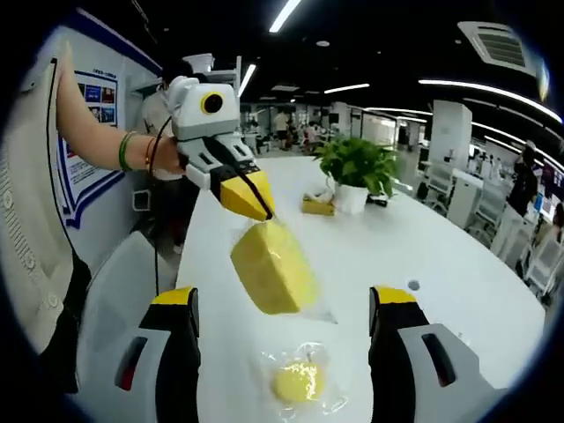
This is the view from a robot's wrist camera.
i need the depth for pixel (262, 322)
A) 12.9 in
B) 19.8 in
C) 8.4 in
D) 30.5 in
A)
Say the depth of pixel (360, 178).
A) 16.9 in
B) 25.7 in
B)
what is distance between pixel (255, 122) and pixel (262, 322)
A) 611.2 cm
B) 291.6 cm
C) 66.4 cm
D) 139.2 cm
A)
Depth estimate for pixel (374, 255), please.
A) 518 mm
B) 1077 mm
A)
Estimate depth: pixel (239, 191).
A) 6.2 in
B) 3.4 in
A)
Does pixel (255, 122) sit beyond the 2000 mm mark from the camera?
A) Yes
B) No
A)
